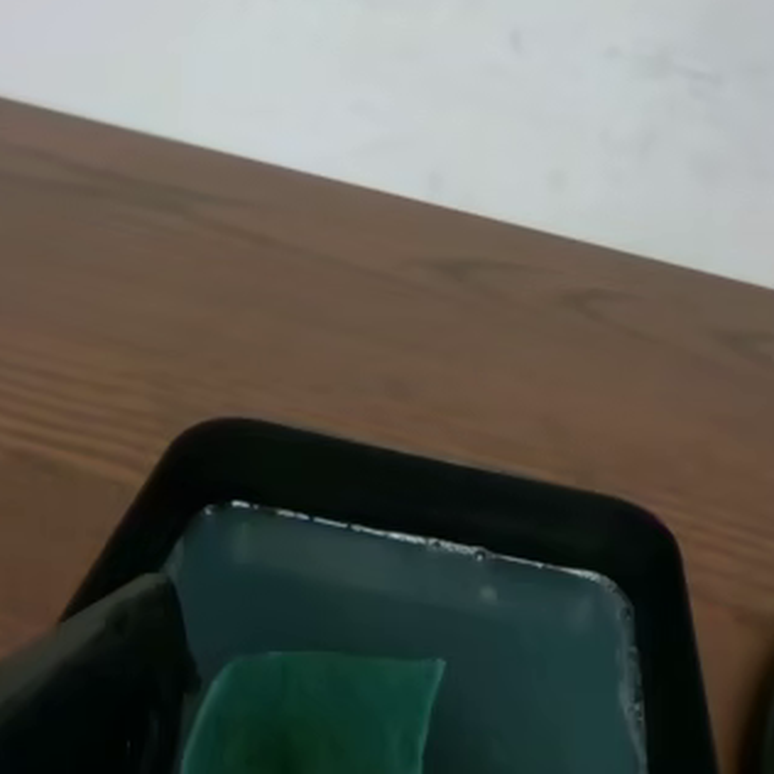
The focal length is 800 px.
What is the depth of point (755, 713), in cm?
29.2
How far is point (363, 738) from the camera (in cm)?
22.0
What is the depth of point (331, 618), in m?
0.277
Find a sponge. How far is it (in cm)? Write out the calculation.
Position in the image: (314, 718)
Opposite edges: (197, 715), (432, 715)
Apparent size = 432 − 197 = 235 px
Actual size ≈ 6.5 cm
Depth = focal length × actual size / apparent size = 800 × 6.5 / 235 = 22.1 cm
